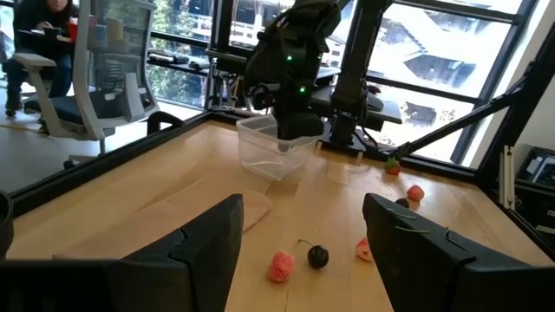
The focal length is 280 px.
Figure out whether point column 9, row 79 or point column 32, row 188 is nearer the camera.
(1) point column 9, row 79
(2) point column 32, row 188
2
Figure out whether point column 416, row 32 or the table @ column 290, row 227 is nearer the camera.
(1) point column 416, row 32
(2) the table @ column 290, row 227
2
Figure out whether point column 426, row 192 or point column 395, row 120 is nearer the camera.
(1) point column 395, row 120
(2) point column 426, row 192
2
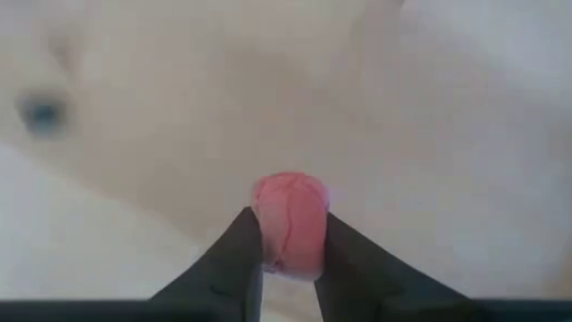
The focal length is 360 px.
Figure out whether point column 156, row 225 or the pink berry @ column 290, row 220 is nearer the camera.
(1) the pink berry @ column 290, row 220
(2) point column 156, row 225
1
Figure out whether point column 74, row 68 or point column 317, row 312 is nearer the camera.
(1) point column 74, row 68
(2) point column 317, row 312
1
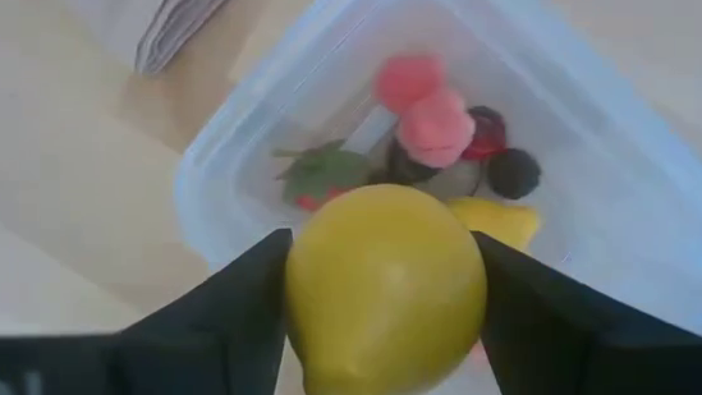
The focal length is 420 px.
Figure out whether point column 560, row 1 or point column 358, row 359 is nearer the camera.
(1) point column 358, row 359
(2) point column 560, row 1
1
